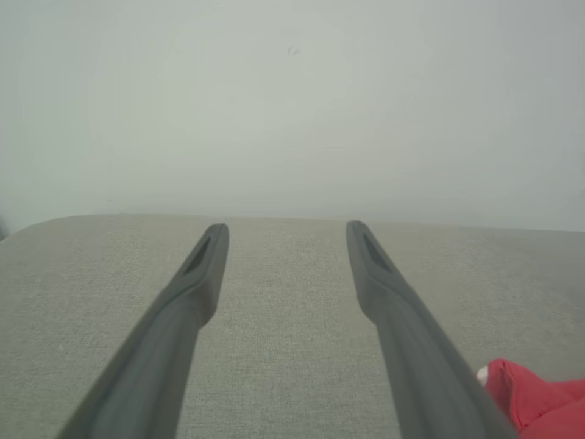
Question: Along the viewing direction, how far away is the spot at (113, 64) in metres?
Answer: 0.536

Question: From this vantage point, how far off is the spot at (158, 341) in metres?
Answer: 0.065

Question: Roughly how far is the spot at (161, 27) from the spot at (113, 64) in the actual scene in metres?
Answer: 0.114

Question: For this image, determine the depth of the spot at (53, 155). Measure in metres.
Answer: 0.616

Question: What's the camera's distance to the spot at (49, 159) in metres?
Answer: 0.621

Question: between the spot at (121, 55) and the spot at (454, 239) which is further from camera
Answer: spot at (121, 55)

